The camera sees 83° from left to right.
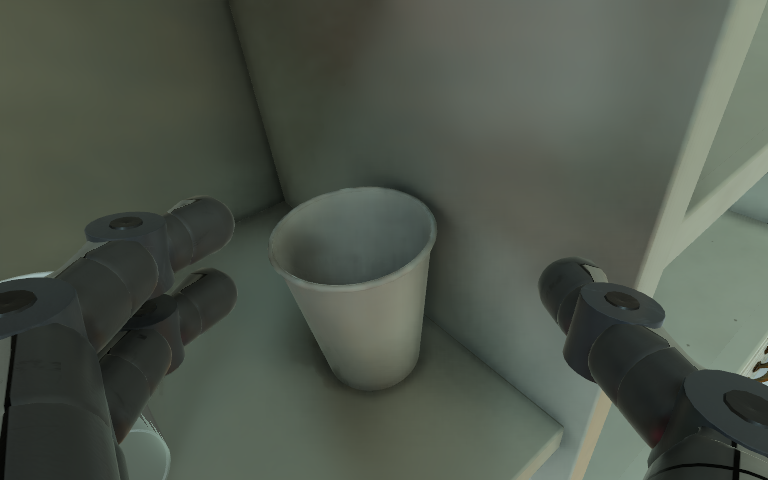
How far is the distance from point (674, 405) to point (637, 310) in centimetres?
2.6

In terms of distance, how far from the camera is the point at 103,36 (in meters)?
0.263

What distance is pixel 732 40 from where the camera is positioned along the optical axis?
98mm

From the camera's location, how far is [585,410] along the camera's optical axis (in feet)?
0.616

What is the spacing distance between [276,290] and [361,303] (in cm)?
13.8

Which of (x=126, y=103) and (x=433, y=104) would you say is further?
(x=126, y=103)

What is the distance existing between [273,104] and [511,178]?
0.211 meters

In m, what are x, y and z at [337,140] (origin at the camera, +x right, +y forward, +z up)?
(-0.028, 0.259, 0.059)

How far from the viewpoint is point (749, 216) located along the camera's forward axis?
76.4cm

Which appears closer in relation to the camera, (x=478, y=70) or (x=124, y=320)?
(x=124, y=320)

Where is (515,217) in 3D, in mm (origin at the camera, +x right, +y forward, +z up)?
(51, 169, 9)

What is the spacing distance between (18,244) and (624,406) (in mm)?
346

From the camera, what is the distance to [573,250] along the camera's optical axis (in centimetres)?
15.4

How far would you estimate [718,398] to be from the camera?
0.074 metres

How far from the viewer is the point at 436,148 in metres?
0.189

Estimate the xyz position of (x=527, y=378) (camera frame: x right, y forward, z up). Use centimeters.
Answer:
(7.0, 21.2, -6.7)

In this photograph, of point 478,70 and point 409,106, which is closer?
point 478,70

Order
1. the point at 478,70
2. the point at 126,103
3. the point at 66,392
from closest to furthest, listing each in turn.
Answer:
the point at 66,392
the point at 478,70
the point at 126,103

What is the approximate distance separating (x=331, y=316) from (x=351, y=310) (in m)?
0.011

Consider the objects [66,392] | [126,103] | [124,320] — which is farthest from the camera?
[126,103]

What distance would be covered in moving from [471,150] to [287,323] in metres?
0.165

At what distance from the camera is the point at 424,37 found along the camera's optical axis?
6.50 inches

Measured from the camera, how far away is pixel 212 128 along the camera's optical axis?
326 mm
